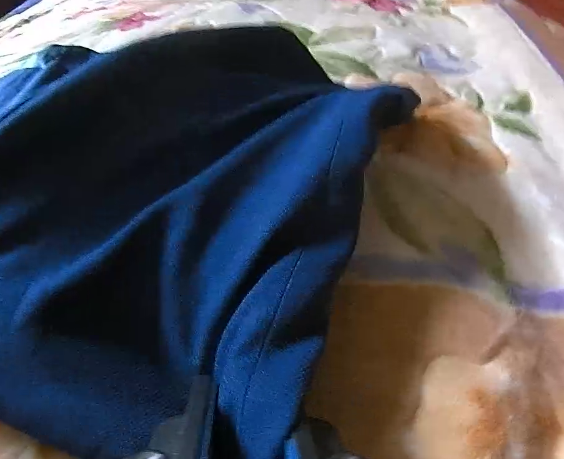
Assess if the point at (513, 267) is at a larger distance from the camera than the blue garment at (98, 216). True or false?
True.

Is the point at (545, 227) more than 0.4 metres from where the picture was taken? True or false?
False.

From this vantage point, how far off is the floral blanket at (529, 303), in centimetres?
About 18 centimetres.

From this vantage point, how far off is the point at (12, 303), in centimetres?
About 12 centimetres.

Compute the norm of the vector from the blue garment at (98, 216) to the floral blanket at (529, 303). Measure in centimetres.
About 22 centimetres.

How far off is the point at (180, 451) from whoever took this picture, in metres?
About 0.07 metres.

